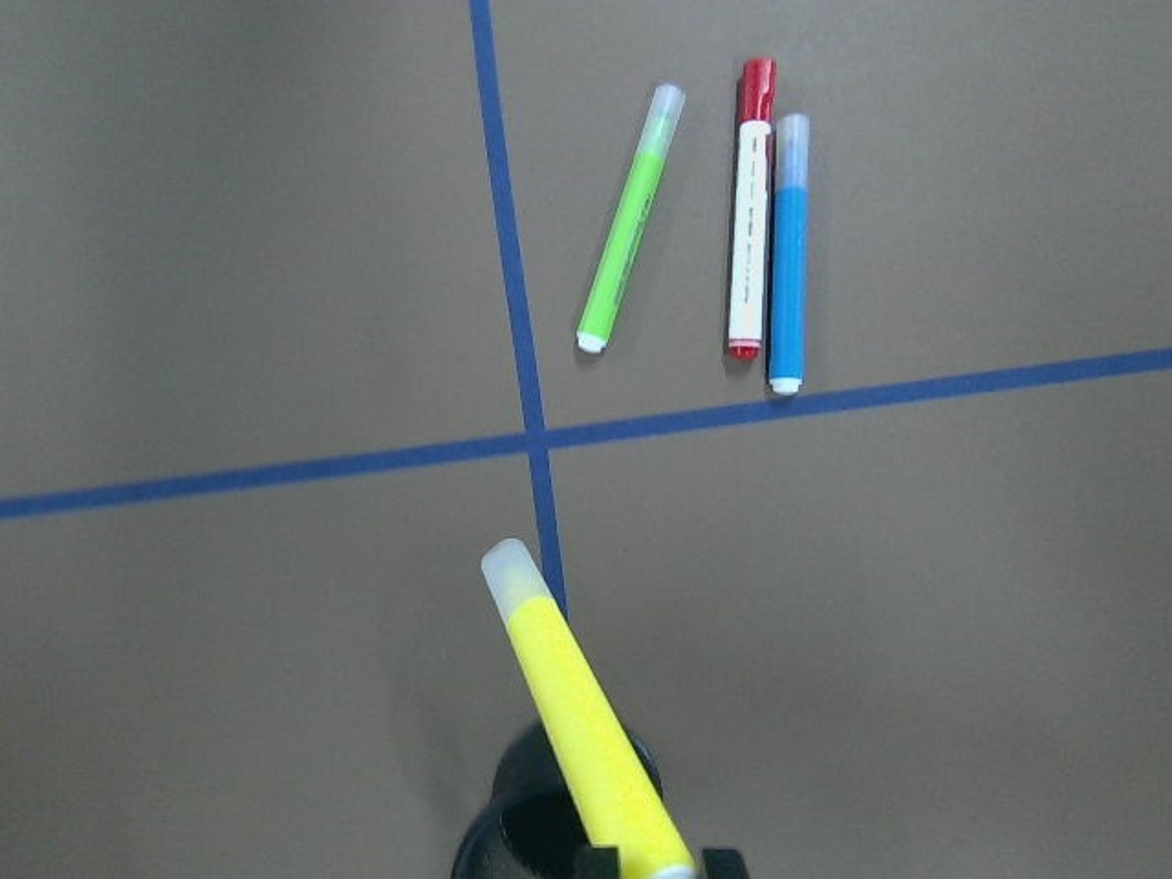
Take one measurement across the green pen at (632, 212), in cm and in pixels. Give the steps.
Real size ≈ 13.7 cm
Endpoints: (588, 350), (673, 87)
Size in pixels = √((673 - 588)² + (350 - 87)²) = 276 px
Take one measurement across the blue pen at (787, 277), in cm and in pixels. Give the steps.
Real size ≈ 13.6 cm
Endpoints: (785, 394), (792, 116)
Size in pixels = √((792 - 785)² + (394 - 116)²) = 278 px
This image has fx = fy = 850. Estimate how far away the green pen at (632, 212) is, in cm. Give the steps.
Depth = focal length × real size / size in pixels = 850 × 13.7 / 276 = 42.2 cm
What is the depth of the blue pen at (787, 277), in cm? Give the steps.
Depth = focal length × real size / size in pixels = 850 × 13.6 / 278 = 41.6 cm
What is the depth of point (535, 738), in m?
0.409
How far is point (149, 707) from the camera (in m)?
0.422
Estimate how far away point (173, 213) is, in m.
0.431
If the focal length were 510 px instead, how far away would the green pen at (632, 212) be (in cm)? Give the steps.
Depth = focal length × real size / size in pixels = 510 × 13.7 / 276 = 25.3 cm
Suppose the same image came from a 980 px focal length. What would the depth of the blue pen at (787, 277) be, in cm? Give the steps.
Depth = focal length × real size / size in pixels = 980 × 13.6 / 278 = 47.9 cm
